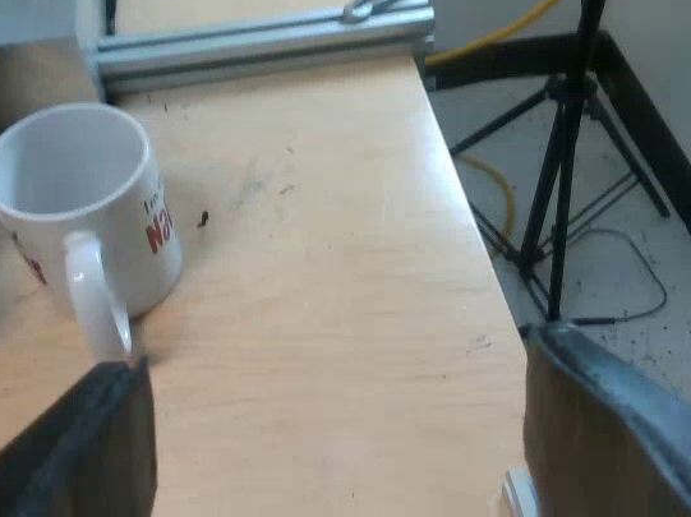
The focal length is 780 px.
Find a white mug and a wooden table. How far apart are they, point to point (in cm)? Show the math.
White mug: pixel (86, 217), depth ≈ 36.7 cm
Wooden table: pixel (316, 287), depth ≈ 44.4 cm
Offset across the image ≈ 11.5 cm
Depth offset = 44.4 - 36.7 = 7.7 cm
Straight-line distance = √(offset across the image² + depth offset²) = √(11.5² + 7.7²) = 13.8 cm
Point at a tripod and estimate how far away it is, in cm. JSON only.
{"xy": [565, 147], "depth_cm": 108.7}
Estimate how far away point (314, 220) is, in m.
0.478
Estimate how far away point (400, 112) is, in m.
0.539
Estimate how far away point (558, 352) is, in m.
0.104
